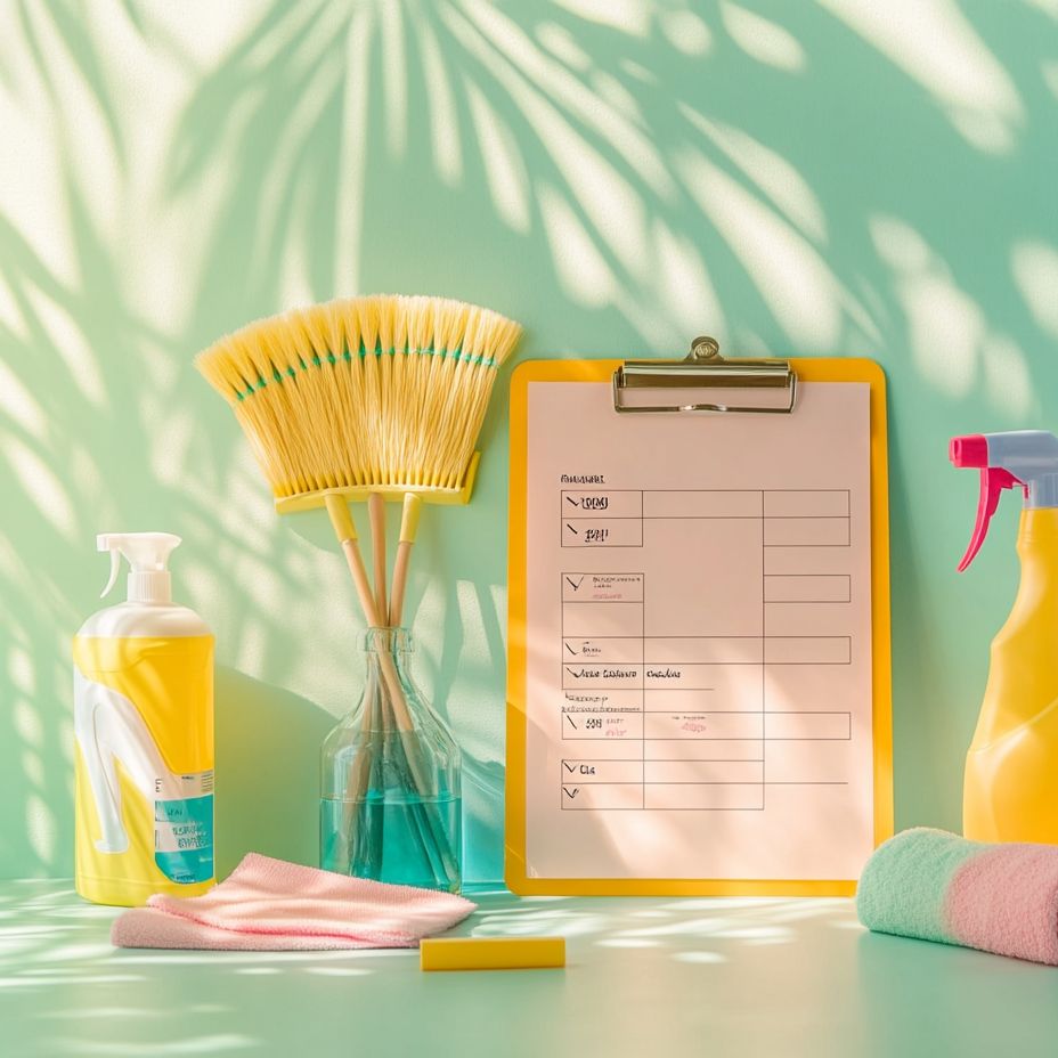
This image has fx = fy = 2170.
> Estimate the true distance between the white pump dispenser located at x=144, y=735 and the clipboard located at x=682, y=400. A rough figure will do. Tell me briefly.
0.4 metres or so.
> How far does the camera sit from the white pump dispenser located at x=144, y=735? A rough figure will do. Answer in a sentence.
It's 1.2 metres away.
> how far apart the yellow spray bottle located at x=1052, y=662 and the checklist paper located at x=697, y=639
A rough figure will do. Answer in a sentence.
My estimate is 0.2 metres.
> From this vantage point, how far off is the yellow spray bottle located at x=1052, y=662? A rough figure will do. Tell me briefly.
Around 1.2 metres.
